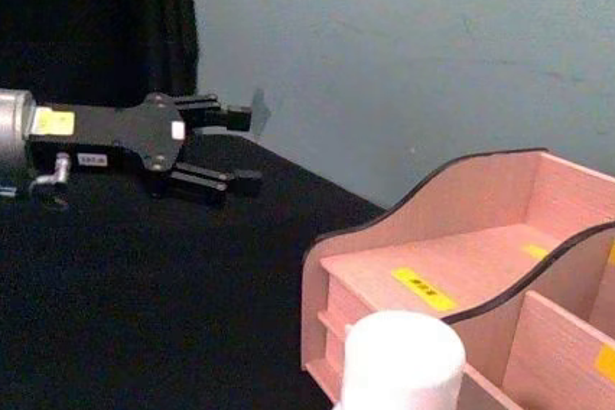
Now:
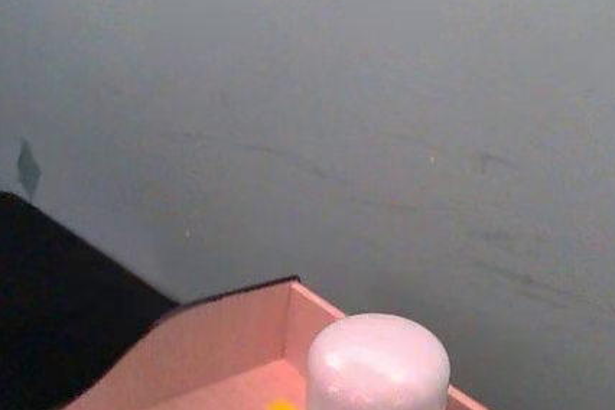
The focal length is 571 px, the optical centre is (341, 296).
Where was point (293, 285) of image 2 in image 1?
[542, 154]
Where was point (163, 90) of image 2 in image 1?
[405, 22]
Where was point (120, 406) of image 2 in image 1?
[411, 232]
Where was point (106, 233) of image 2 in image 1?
[328, 160]
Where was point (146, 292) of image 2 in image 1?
[366, 205]
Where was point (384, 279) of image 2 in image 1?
[613, 164]
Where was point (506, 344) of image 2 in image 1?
out of view
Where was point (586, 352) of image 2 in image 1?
out of view
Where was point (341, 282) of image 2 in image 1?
hidden
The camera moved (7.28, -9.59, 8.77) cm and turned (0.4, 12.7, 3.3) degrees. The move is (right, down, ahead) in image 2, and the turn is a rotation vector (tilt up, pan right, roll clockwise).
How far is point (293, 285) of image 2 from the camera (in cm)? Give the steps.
Same point in image 1: (542, 154)
Lens distortion: small
Without the rotation = (542, 154) rotated by (-0.4, -12.7, -3.3) degrees = (400, 158)
Shift in y = 158 - 285 = -127 px
Pixels from centre = 158 - 296 = -138 px
Depth = (focal length * move down - pixels from centre * move ahead) / shift = (571 * (-9.59) - (-138) * 8.77) / (-127) = (-5475.89 - (-1210.26)) / (-127) = -4265.63 / (-127) = 33.6 cm
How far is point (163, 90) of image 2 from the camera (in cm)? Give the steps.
Same point in image 1: (405, 22)
Lens distortion: small
Without the rotation = (405, 22) rotated by (-0.4, -12.7, -3.3) degrees = (262, 27)
Shift in x = 262 - 163 = 99 px
Pixels from centre = 262 - 341 = -79 px
Depth = (focal length * move right - pixels from centre * move ahead) / shift = (571 * 7.28 - (-79) * 8.77) / 99 = (4156.88 - (-692.83)) / 99 = 4849.71 / 99 = 49.0 cm
